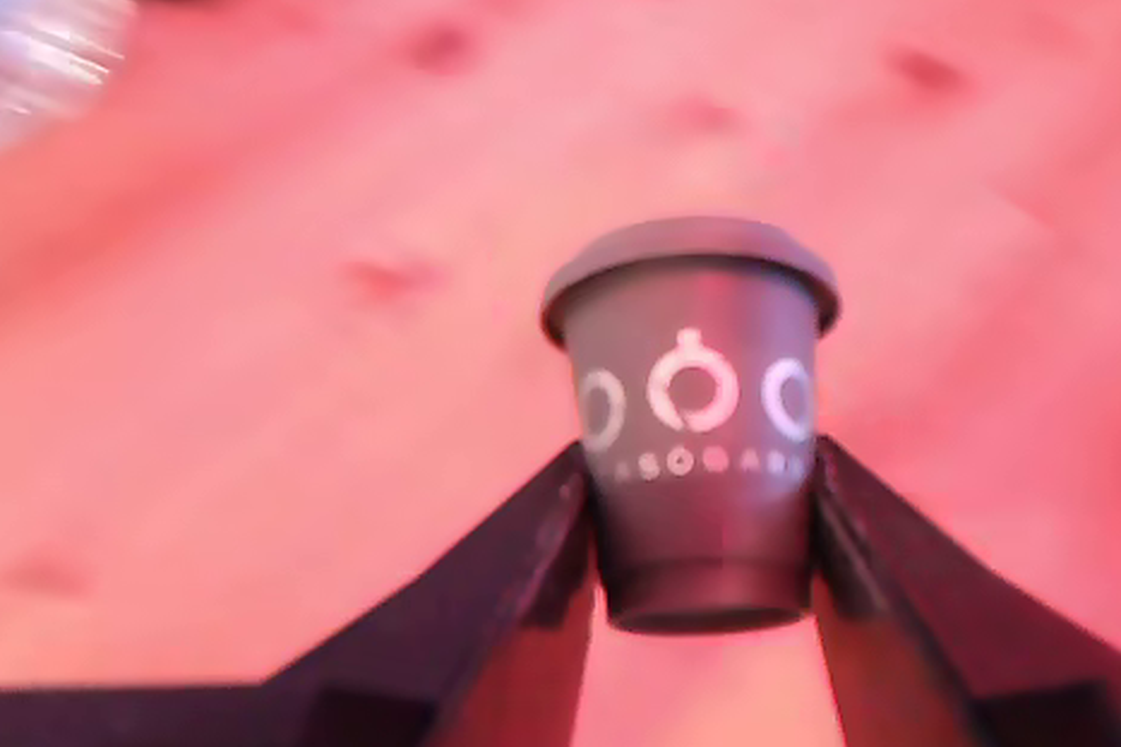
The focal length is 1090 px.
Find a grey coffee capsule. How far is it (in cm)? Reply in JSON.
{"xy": [685, 320], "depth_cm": 11.1}
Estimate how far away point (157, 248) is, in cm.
43.5
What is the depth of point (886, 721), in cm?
9.6
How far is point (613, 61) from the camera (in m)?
0.52
